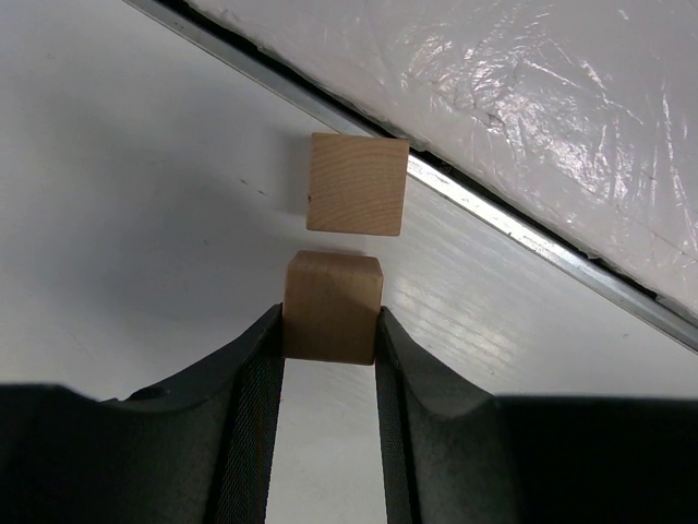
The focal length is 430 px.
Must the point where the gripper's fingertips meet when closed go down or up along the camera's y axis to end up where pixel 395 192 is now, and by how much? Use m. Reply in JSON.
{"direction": "up", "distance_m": 0.039}

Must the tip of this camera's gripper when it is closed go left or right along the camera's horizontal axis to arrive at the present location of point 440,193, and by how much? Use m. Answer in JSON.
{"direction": "right", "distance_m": 0.040}

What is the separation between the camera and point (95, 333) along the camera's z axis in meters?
0.17

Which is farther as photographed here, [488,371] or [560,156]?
[488,371]

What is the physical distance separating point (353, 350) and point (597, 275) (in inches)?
4.19

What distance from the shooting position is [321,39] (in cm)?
13.9

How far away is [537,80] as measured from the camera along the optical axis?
0.14 meters

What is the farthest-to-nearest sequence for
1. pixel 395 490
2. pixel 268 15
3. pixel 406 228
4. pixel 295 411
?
1. pixel 295 411
2. pixel 406 228
3. pixel 268 15
4. pixel 395 490

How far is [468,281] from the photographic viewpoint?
0.17 metres

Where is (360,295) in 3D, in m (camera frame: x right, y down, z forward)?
(0.004, 0.009, 0.133)

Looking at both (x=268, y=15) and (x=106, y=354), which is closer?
(x=268, y=15)

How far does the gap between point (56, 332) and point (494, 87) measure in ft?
0.62

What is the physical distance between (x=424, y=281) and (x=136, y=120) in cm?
12.0

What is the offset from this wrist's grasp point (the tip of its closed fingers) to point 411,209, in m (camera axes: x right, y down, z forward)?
(0.030, -0.038, 0.010)

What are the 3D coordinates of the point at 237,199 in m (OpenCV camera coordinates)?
(-0.040, -0.024, 0.157)

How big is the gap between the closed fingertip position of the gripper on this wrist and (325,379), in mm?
42

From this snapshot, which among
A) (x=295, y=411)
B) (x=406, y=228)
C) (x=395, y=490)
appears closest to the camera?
(x=395, y=490)

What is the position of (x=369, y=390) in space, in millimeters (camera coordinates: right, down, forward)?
(9, 53, 180)

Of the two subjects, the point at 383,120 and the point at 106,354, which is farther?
the point at 106,354

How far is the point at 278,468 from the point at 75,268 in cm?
11.9

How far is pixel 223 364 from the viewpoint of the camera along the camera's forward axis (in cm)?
9.4

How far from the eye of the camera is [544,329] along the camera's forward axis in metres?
0.17

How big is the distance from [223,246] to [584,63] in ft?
0.47

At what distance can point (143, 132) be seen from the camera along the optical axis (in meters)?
0.15

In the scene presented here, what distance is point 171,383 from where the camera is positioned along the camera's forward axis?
0.08 meters

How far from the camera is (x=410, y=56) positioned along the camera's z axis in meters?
0.14

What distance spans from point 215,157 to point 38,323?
99 millimetres
